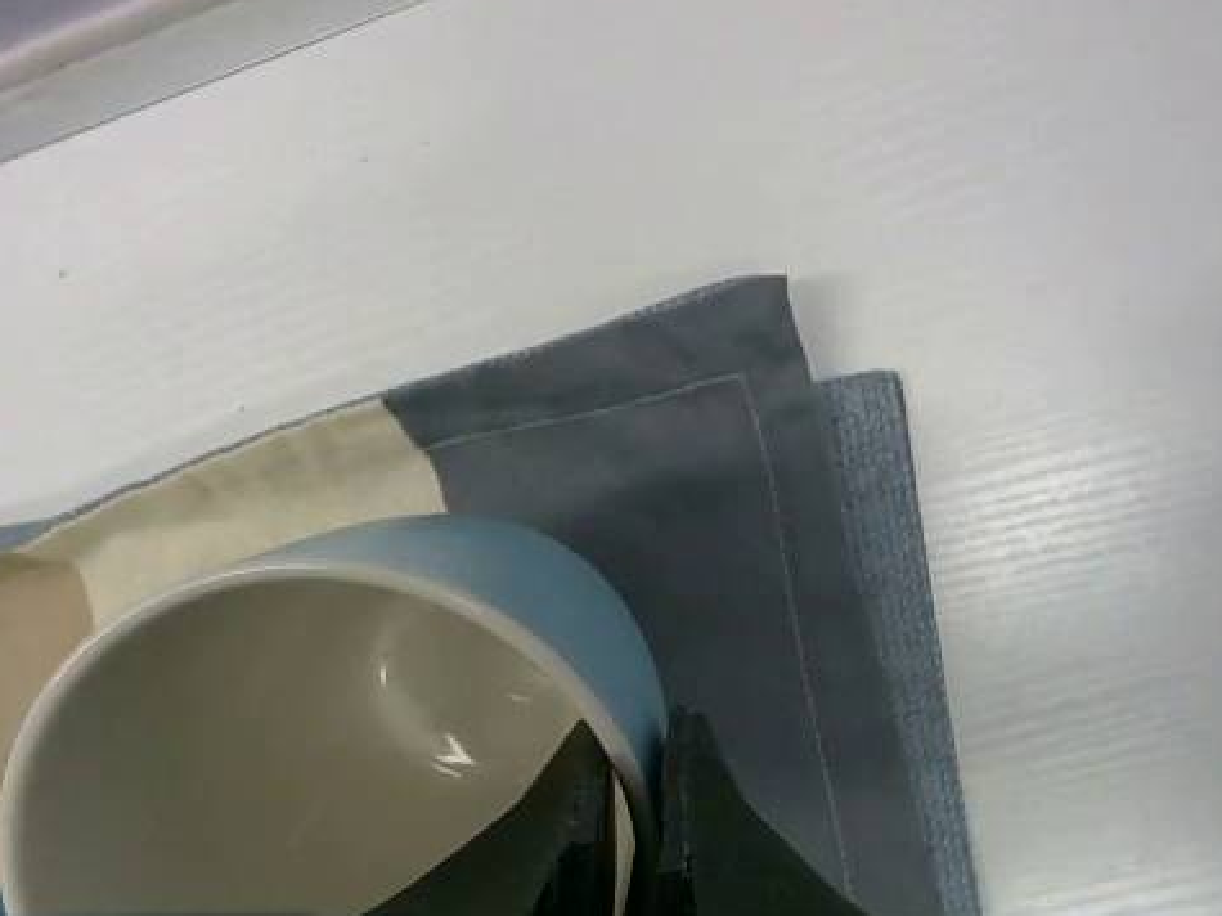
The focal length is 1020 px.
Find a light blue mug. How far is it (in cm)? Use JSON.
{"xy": [284, 737], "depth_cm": 17.5}
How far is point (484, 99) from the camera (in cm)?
26.8
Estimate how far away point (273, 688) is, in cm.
17.1
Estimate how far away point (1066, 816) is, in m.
0.247
